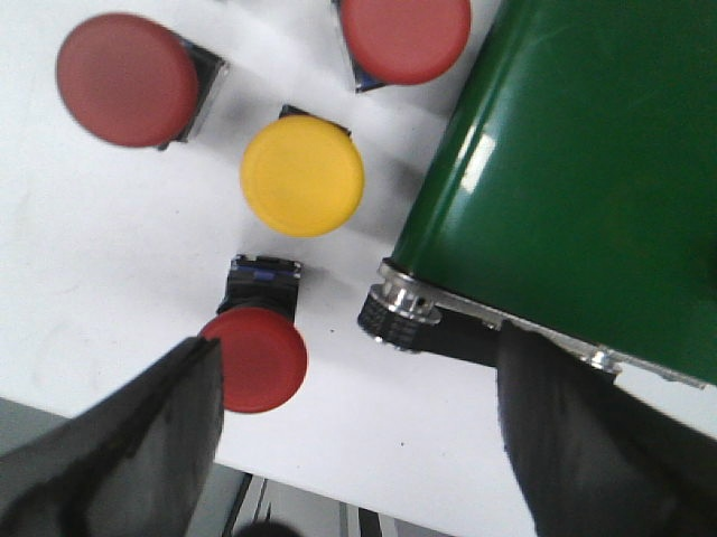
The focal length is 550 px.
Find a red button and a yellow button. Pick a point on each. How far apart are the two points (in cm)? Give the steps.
Red button: at (128, 84), depth ~ 15.6 cm
Yellow button: at (303, 168), depth ~ 16.6 cm
Gap in the image plane ~ 5.3 cm
Depth gap = 16.6 - 15.6 = 1.0 cm
Distance = sqrt(gap in the image plane**2 + depth gap**2) = sqrt(5.3**2 + 1.0**2) = 5.4 cm
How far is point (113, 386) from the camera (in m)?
0.26
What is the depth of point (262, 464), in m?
0.28
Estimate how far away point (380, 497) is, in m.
0.29
